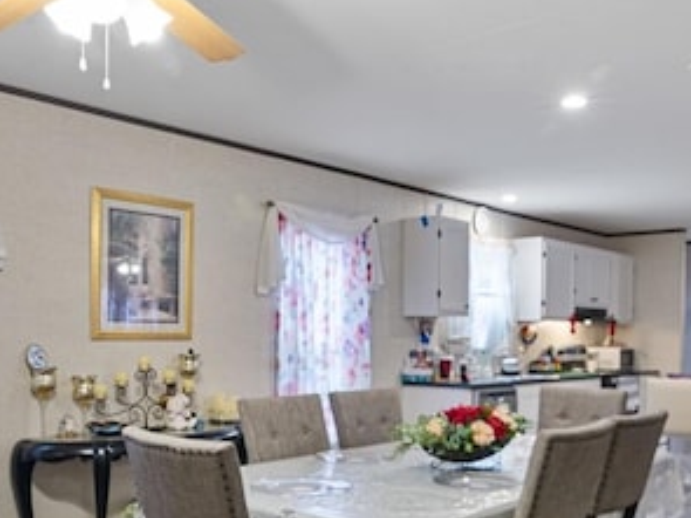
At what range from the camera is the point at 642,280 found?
28.8 feet

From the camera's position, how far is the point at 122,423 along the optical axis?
397 cm

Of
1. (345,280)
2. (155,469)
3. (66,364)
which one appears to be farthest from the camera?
(345,280)

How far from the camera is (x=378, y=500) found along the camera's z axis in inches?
95.6

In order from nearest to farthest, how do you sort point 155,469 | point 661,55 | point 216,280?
point 155,469, point 661,55, point 216,280

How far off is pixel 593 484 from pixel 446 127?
2385 millimetres

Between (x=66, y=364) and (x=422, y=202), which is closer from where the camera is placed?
(x=66, y=364)

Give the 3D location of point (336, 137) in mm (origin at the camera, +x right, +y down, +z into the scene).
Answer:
(-65, -711, 4613)

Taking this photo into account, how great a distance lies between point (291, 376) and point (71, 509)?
1.68 metres

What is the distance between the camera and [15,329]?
3614 mm

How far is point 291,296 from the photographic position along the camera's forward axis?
508 centimetres

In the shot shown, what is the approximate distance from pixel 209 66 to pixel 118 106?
0.85m

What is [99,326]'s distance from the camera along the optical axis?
13.0ft

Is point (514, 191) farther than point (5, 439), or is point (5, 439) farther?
point (514, 191)

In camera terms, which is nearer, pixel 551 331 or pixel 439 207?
pixel 439 207

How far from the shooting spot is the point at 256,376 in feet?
15.7

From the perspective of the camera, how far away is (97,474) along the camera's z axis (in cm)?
357

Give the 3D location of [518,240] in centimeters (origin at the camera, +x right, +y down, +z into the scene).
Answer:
(160, -16, 734)

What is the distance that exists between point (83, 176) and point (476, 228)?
12.8ft

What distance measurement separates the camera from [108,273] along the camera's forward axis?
4.02m

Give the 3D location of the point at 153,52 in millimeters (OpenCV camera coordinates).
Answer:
(-802, -850, 3218)

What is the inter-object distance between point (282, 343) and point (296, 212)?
0.86 m

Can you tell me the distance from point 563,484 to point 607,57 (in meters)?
1.79
